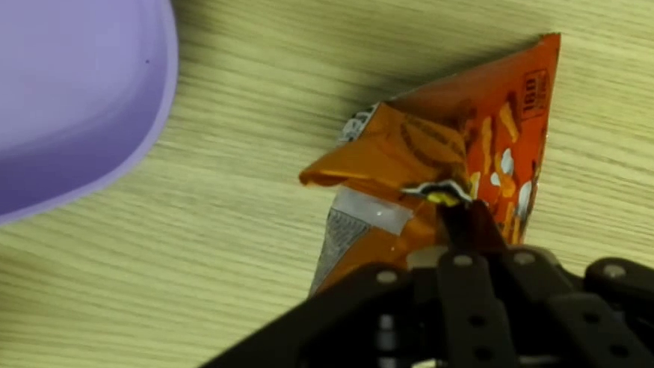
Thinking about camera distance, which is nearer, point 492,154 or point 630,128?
point 492,154

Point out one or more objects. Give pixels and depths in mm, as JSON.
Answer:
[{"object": "orange snack bag", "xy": [415, 140], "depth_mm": 157}, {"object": "purple tray", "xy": [8, 27], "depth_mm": 202}]

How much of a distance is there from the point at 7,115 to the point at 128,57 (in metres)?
0.053

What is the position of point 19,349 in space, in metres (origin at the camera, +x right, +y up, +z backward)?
(-0.145, -0.079, -0.270)

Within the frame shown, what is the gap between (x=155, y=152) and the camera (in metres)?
0.224

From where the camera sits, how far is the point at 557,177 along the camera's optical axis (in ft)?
0.750

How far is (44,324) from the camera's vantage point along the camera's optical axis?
0.864 ft

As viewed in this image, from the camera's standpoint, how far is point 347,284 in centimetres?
11.9

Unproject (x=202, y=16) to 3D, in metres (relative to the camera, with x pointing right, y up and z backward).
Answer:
(-0.044, 0.060, -0.200)

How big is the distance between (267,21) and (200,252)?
0.346ft

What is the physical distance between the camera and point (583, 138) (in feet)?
0.723

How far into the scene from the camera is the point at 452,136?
0.513 ft

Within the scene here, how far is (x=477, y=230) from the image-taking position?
0.144 metres

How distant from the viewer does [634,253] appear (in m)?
0.246

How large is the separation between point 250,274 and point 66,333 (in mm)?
93

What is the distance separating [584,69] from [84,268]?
0.226m

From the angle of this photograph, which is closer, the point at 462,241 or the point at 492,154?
the point at 462,241

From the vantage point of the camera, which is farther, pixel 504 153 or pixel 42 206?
pixel 42 206
